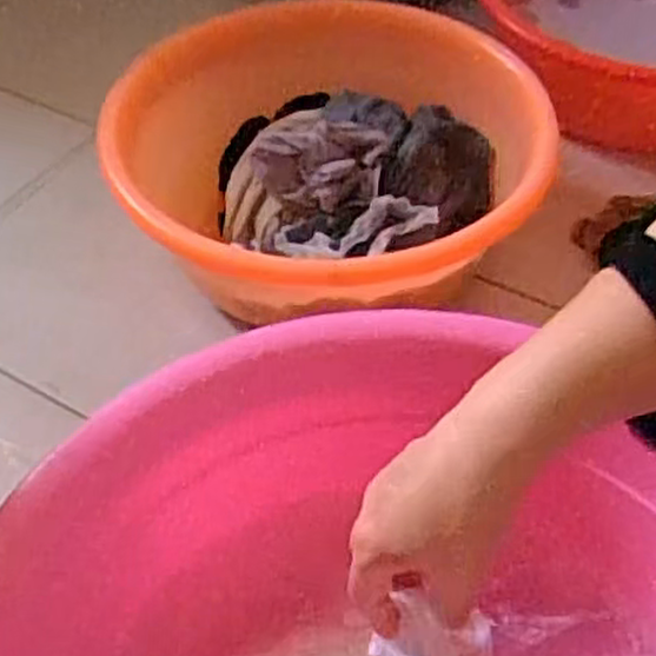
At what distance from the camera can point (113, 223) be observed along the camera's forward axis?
843 mm

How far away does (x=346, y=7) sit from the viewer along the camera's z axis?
0.815 metres

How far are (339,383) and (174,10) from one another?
83.4 centimetres

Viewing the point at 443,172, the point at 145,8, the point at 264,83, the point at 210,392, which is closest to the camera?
the point at 210,392

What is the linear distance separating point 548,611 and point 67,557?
0.930 feet

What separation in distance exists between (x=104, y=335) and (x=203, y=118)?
0.248 meters

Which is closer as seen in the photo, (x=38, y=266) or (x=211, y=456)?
(x=211, y=456)

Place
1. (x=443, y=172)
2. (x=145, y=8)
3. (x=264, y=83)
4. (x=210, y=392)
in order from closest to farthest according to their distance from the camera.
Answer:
(x=210, y=392) → (x=443, y=172) → (x=264, y=83) → (x=145, y=8)

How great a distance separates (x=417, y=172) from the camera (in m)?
0.769

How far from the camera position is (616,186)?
0.838m

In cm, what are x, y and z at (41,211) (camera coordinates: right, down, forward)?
(-27.7, -11.3, 85.5)

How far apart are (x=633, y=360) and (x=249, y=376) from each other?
0.745 feet

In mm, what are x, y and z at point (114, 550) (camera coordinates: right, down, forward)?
(-125, 129, 518)

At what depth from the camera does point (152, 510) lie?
0.526 meters

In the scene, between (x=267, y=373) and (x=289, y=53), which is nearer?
(x=267, y=373)

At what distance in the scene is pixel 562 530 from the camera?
54.2cm

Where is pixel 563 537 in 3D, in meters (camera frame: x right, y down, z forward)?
(0.140, 0.125, 0.542)

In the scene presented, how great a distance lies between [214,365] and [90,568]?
5.38 inches

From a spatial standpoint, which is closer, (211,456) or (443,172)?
(211,456)

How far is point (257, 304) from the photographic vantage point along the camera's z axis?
0.692 meters

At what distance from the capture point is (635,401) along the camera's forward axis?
39.1cm

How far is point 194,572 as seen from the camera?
21.45 inches

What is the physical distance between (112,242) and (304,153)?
0.728ft
